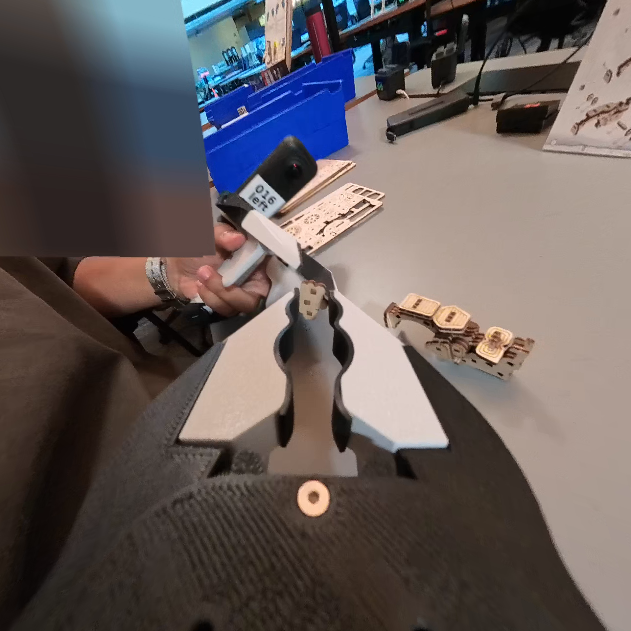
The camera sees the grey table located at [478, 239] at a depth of 9.8 in.
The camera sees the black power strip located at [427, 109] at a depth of 18.2 in.
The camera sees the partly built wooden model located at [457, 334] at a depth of 6.5 in.
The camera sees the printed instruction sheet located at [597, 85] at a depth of 10.0 in.
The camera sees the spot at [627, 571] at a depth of 4.1 in.
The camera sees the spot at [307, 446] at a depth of 7.1 in.
